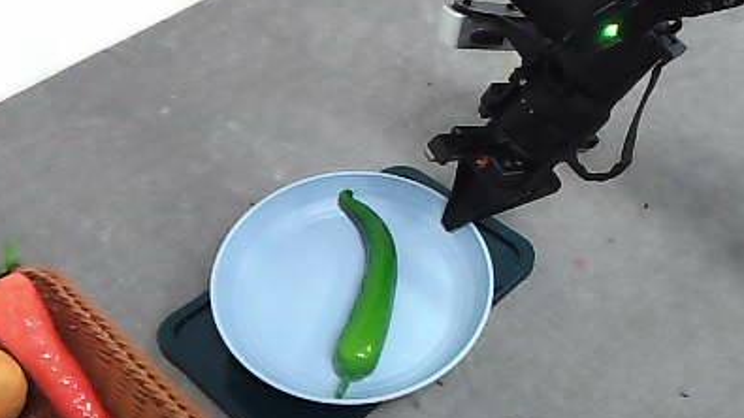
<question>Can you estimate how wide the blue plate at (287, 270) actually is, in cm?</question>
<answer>20.8 cm</answer>
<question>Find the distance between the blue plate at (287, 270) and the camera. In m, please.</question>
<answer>0.677 m</answer>
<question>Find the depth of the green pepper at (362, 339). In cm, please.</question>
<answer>60.3 cm</answer>
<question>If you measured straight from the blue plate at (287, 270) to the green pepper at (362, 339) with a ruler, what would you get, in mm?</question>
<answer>108 mm</answer>
